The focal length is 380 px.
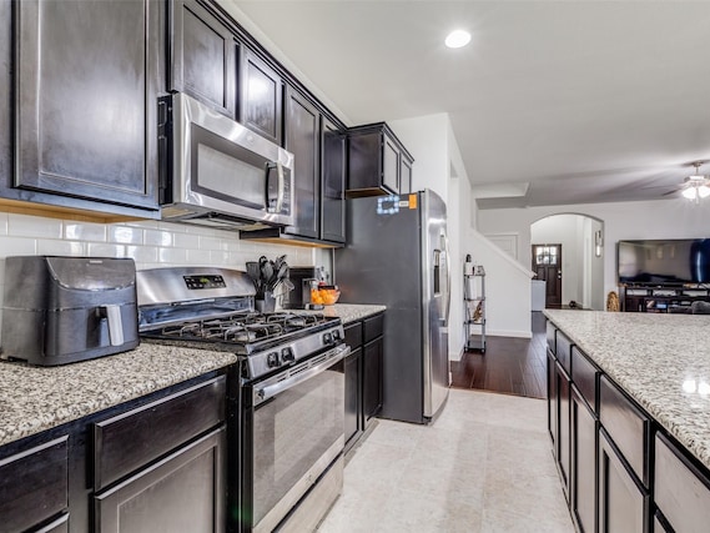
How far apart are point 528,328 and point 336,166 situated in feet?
16.7

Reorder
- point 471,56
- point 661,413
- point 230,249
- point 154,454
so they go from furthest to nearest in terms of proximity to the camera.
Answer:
point 471,56, point 230,249, point 154,454, point 661,413

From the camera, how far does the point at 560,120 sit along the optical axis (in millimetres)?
3921

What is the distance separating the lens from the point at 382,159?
3028mm

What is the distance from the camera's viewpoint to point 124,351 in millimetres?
1281

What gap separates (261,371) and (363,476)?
1188mm

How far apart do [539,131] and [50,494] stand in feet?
15.8

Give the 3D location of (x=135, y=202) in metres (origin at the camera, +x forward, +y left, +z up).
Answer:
(1.34, 0.78, 0.23)

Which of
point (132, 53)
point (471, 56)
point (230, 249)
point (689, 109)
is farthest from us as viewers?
point (689, 109)

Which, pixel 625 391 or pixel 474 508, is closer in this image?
pixel 625 391

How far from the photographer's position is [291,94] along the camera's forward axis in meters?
2.22

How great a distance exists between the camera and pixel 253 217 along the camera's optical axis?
1871 mm

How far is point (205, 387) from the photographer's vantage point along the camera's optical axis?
1176mm

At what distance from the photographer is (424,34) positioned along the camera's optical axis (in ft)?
7.95

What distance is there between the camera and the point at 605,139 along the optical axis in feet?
14.5

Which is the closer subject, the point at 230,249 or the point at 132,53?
the point at 132,53

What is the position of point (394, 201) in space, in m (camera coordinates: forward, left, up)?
(2.84, -0.30, 0.49)

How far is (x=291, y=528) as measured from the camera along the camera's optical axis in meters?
1.49

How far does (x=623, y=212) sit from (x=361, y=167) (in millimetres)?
7738

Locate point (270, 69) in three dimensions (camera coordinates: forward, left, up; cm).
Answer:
(203, 46, 106)

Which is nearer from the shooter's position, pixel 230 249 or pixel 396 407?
pixel 230 249

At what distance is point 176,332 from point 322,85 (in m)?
2.45

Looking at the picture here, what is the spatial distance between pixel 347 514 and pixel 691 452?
155cm
